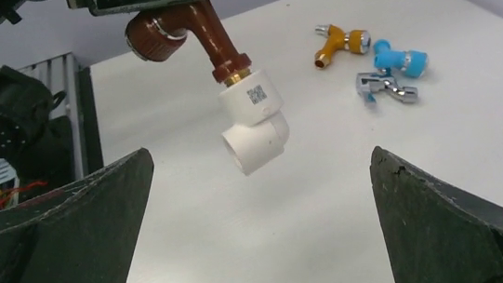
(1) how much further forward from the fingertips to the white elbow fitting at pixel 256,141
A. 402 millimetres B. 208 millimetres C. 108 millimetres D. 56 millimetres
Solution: D.
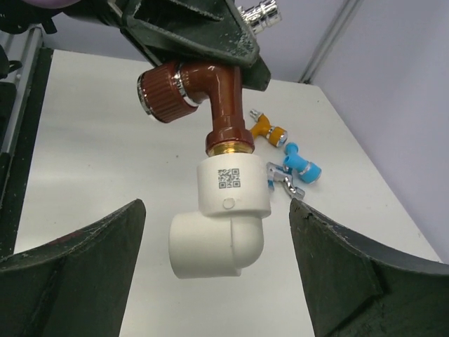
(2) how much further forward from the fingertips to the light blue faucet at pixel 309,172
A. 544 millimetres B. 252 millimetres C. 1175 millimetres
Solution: B.
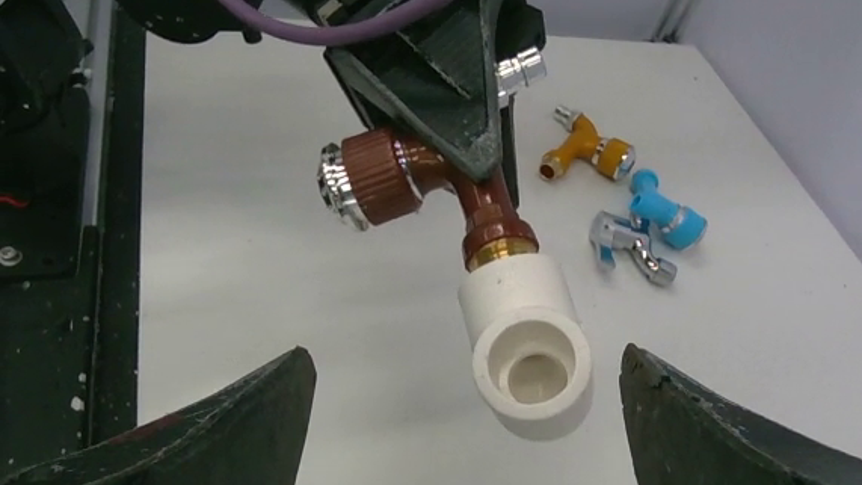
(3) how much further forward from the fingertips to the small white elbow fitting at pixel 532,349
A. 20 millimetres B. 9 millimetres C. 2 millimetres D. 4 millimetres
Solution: A.
